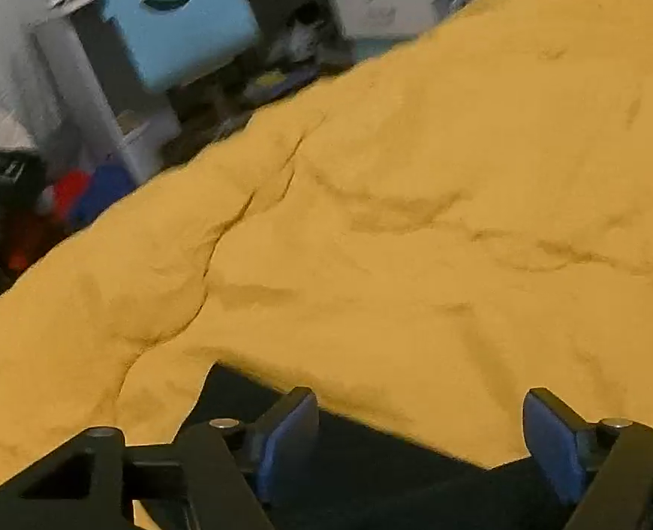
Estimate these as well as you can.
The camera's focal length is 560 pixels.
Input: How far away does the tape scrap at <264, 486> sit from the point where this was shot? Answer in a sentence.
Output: No tape scrap in view, so I can't say.
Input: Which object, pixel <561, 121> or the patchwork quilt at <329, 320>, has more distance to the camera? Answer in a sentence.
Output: I don't see the patchwork quilt anywhere in the frame.
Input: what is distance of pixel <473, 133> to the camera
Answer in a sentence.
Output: Pixel <473, 133> is at a depth of 42.6cm.
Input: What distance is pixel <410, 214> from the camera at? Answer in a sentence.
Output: From the lens, pixel <410, 214> is about 38.7cm away.
